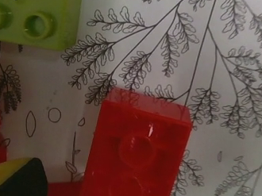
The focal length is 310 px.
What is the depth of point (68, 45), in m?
0.12
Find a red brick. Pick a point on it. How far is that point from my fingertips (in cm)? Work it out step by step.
Where the fingertips would meet: pixel (172, 171), depth: about 9.4 cm
Red brick: pixel (133, 165), depth: about 10.9 cm
Ahead = object depth - fingertip depth = 10.9 - 9.4 = 1.5 cm
Right of the fingertips: about -1.4 cm
Down from the fingertips: about 0.3 cm
Total distance = sqrt(ahead^2 + right^2 + down^2) = sqrt(1.5^2 + (-1.4)^2 + 0.3^2) = 2.1 cm
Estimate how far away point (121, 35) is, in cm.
12.4
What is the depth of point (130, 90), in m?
0.13
